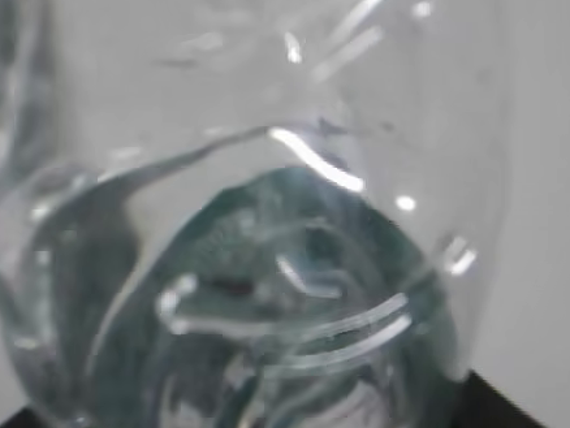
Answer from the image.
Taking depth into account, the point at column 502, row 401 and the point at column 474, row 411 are 0.5 cm apart.
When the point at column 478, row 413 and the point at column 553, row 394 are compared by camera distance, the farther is the point at column 553, row 394.
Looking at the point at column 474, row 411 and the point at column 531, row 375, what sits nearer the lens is the point at column 474, row 411.
